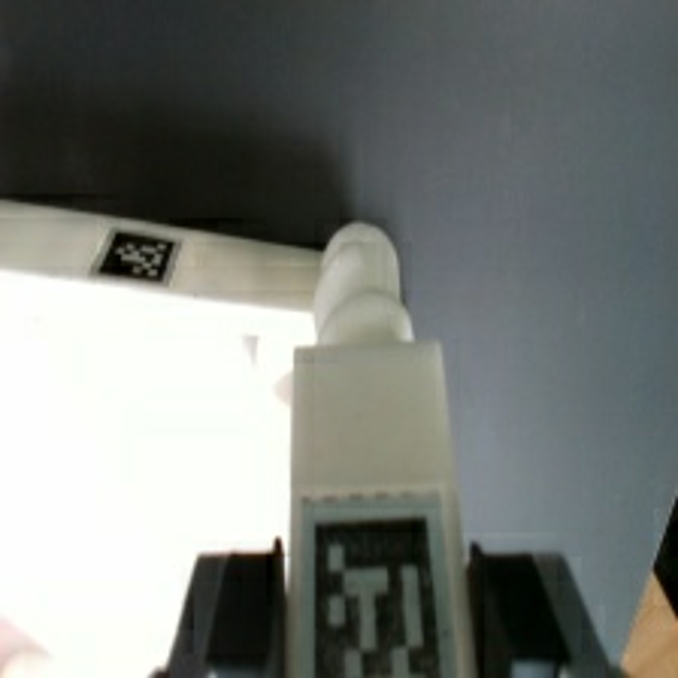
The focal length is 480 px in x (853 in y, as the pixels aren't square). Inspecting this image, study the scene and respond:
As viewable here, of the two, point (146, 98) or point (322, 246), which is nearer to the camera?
point (146, 98)

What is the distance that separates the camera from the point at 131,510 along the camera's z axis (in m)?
0.207

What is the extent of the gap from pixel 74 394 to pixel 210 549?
2.68 inches

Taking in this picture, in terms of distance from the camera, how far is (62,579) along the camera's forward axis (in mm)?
213

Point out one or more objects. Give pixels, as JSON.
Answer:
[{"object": "leg", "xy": [370, 425]}]

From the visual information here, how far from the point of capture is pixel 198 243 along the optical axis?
0.174 meters

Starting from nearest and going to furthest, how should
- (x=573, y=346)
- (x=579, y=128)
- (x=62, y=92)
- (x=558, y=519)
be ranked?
(x=62, y=92) → (x=579, y=128) → (x=573, y=346) → (x=558, y=519)

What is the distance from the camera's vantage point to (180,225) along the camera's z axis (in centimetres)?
17.8

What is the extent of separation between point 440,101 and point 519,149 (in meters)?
0.033

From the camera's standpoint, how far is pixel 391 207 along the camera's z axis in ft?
0.603

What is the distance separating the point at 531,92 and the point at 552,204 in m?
0.028

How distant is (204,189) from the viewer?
0.574 ft

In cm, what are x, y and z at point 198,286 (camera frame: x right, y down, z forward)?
(-4.9, -0.9, 16.0)

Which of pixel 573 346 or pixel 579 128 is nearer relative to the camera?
pixel 579 128

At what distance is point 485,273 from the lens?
0.196 metres

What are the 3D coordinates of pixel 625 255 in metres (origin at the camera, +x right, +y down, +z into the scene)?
(0.117, -0.018, 0.200)

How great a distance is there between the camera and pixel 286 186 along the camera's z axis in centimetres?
17.7

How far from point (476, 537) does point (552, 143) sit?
111mm
